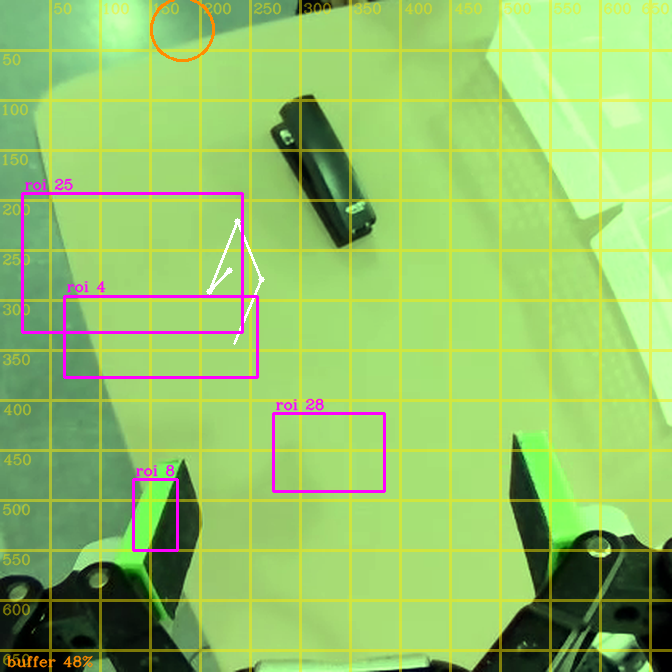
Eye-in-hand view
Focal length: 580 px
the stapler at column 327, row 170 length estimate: 12.0 cm
